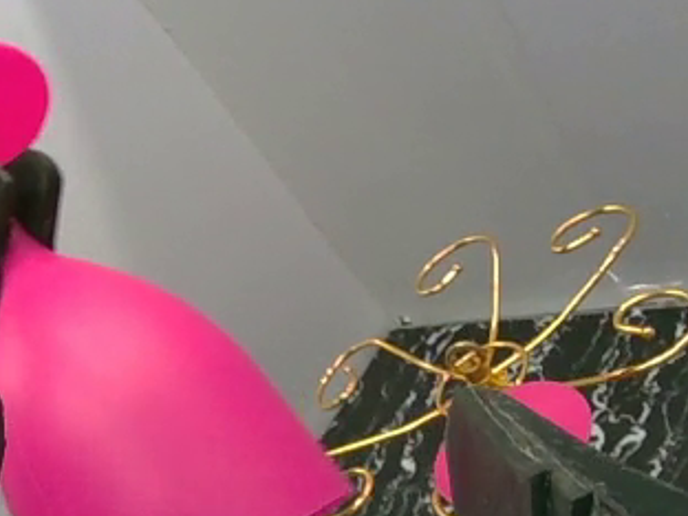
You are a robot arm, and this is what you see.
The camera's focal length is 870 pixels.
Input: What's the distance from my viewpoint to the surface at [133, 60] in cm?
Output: 104.6
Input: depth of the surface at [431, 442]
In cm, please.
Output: 99.4
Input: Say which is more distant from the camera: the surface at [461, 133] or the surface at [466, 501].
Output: surface at [461, 133]
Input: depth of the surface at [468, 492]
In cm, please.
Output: 13.4
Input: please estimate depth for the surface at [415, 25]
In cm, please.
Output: 91.1
